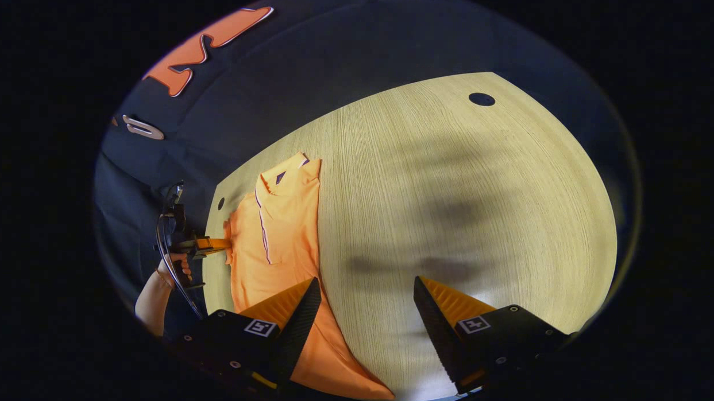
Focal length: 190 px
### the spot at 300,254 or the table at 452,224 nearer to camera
table at 452,224

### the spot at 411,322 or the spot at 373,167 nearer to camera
spot at 411,322

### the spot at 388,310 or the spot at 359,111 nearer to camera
spot at 388,310

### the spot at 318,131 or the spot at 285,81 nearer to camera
spot at 285,81

